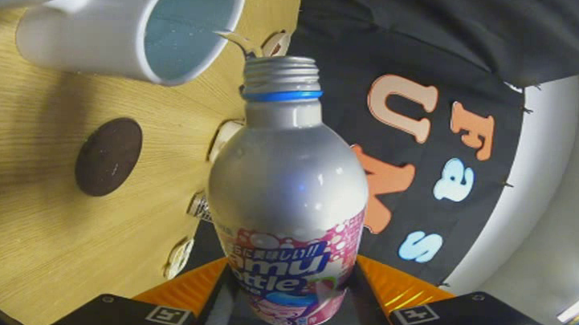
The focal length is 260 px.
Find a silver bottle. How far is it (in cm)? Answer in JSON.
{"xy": [287, 187], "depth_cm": 8.6}
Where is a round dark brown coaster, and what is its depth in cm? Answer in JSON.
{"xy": [109, 156], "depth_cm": 21.7}
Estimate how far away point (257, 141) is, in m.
0.092
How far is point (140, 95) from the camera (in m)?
0.229
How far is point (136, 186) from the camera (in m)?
0.302
